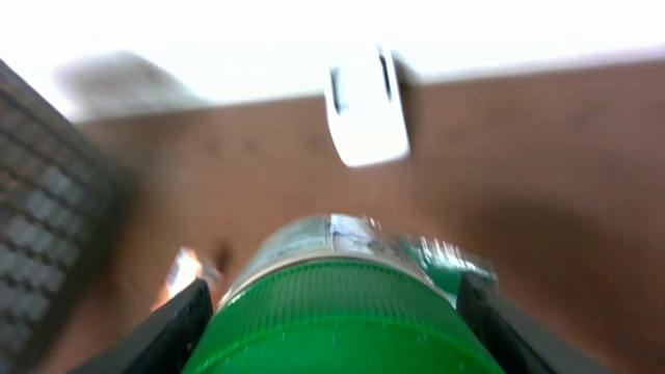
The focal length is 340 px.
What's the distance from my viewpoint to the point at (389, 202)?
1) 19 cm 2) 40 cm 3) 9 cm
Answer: 2
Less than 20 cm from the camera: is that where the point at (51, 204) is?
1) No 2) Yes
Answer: 1
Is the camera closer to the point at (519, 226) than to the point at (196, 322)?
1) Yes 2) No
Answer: 2
